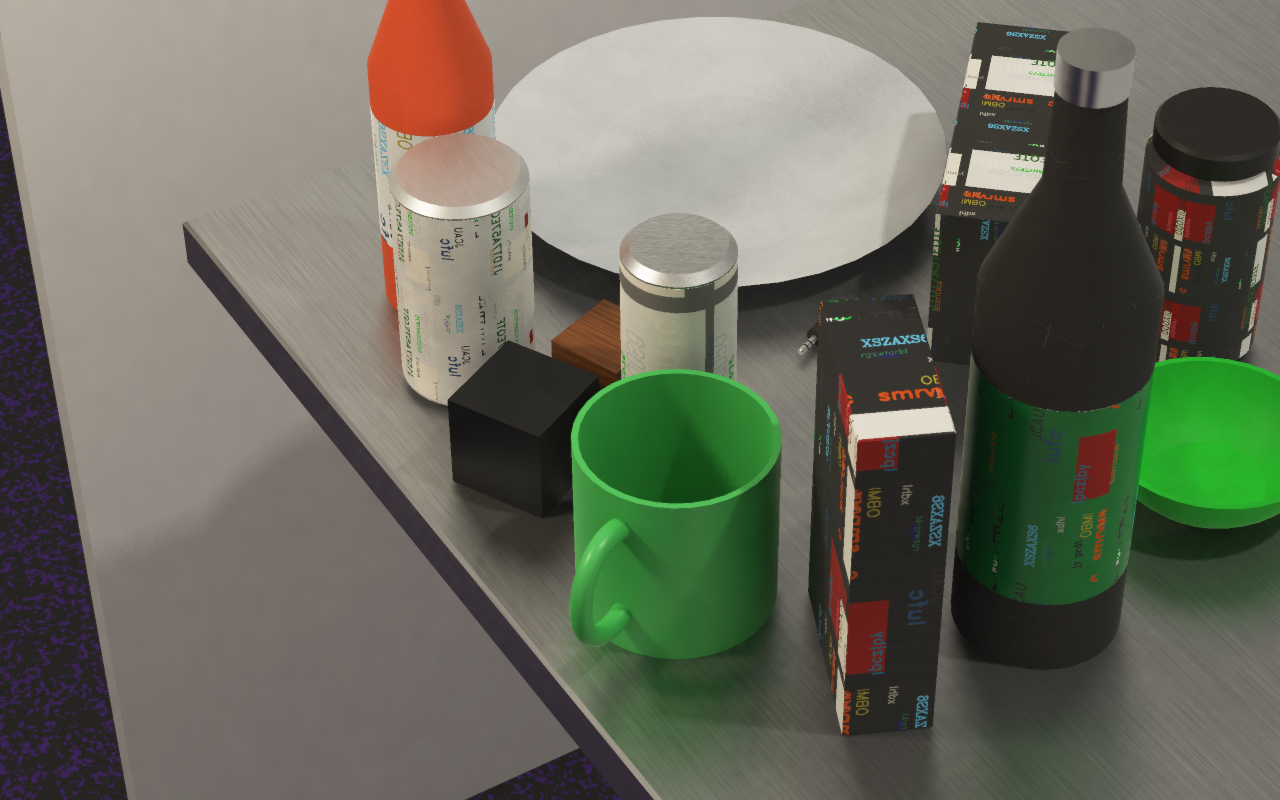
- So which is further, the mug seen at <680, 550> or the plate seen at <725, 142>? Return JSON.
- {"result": "plate"}
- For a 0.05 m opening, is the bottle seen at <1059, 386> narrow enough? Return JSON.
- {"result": false}
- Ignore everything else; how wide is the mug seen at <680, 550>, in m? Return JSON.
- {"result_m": 0.09}
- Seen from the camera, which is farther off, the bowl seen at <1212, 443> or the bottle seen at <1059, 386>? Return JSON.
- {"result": "bowl"}
